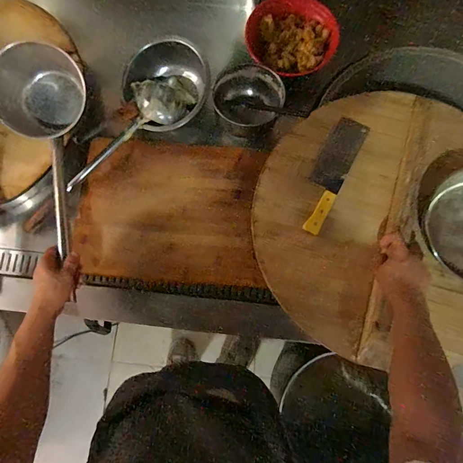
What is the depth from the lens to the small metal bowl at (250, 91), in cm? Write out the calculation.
Edges: (212, 96), (285, 96)
Real span across the line of sight ~ 16.9 cm
Apparent span = 285 - 212 = 73 px
Focal length ~ 330 px
Depth = focal length * real span / apparent span = 330 * 16.9 / 73 = 76.4 cm
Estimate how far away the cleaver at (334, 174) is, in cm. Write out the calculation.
Edges: (357, 121), (303, 229)
Real span across the line of sight ~ 24.8 cm
Apparent span = sqrt((357 - 303)**2 + (229 - 121)**2) = 121 px
Depth = focal length * real span / apparent span = 330 * 24.8 / 121 = 67.6 cm
